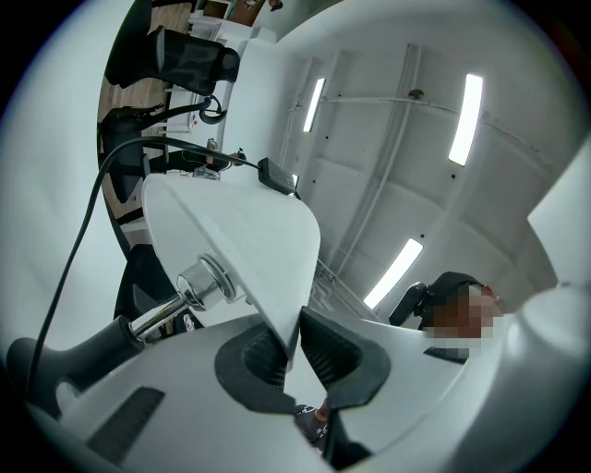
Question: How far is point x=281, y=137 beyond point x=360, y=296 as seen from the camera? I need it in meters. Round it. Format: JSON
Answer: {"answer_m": 0.6}

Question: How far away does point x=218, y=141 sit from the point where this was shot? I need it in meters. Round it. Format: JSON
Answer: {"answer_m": 2.7}

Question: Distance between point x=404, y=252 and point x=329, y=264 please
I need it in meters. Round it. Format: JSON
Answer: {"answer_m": 1.8}

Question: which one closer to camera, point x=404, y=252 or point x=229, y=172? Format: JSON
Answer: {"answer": "point x=404, y=252"}

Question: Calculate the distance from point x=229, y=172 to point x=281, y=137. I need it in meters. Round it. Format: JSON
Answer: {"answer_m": 1.7}

